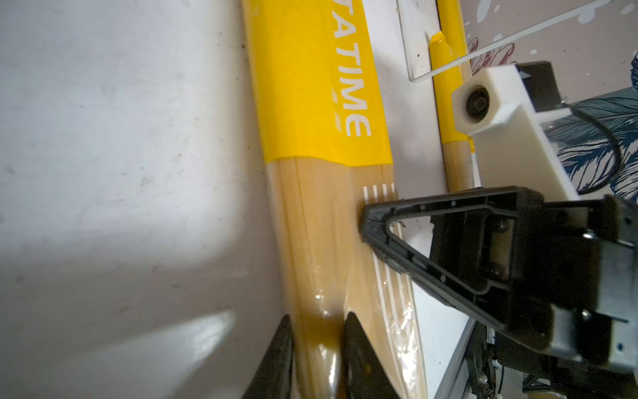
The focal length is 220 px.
Q: how far apart the surface at 219,246 and the surface at 162,58
(A) 3.8 centimeters
(B) 2.0 centimeters
(C) 1.1 centimeters
(D) 7.2 centimeters
A: D
Q: Do you think the surface at 125,349 or the surface at 243,85 is closer to the camera?
(A) the surface at 125,349
(B) the surface at 243,85
A: A
Q: Work out how far the surface at 509,140 is from the camera's viewpoint.
(A) 13.6 centimeters
(B) 25.3 centimeters
(C) 7.3 centimeters
A: A
Q: Camera distance of the surface at 356,25?
(A) 26.9 centimeters
(B) 7.3 centimeters
(C) 14.0 centimeters
A: C
Q: What distance is the surface at 162,58 from the camera at?
(A) 18.2 centimeters
(B) 8.6 centimeters
(C) 4.0 centimeters
A: B
Q: Tell me the distance from the camera to the surface at 302,64.
(A) 23.9 centimeters
(B) 10.5 centimeters
(C) 36.0 centimeters
(D) 15.9 centimeters
A: B
Q: Measure the surface at 243,85 to the surface at 509,140, straight line.
(A) 7.8 centimeters
(B) 15.6 centimeters
(C) 31.3 centimeters
A: B
